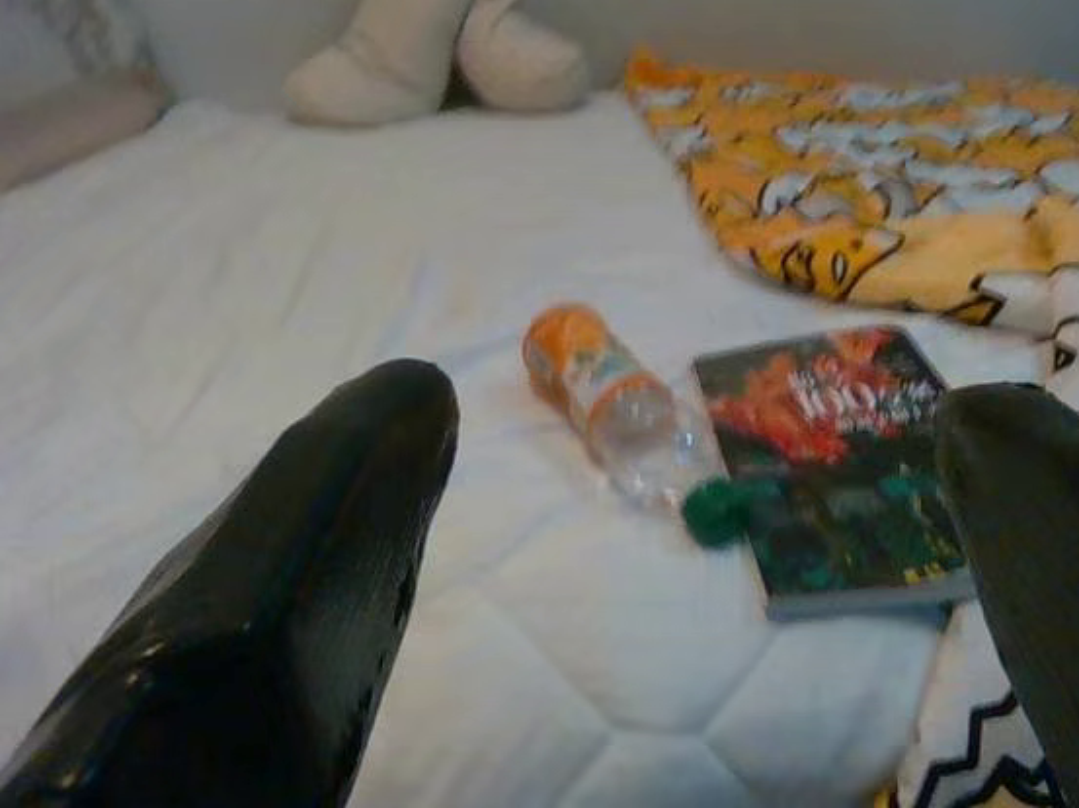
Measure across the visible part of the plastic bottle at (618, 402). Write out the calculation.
Physical size ≈ 5.2 cm
Endpoints: (580, 434), (652, 374)
Apparent size = √((652 − 580)² + (434 − 374)²) = 94 px
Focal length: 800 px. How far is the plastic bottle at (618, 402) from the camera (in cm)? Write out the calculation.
Depth = focal length × physical size / apparent size = 800 × 5.2 / 94 = 44.3 cm
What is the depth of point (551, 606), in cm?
36.3
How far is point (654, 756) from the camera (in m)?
0.33
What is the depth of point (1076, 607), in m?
0.07
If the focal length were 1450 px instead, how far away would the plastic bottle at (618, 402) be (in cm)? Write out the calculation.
Depth = focal length × physical size / apparent size = 1450 × 5.2 / 94 = 80.2 cm
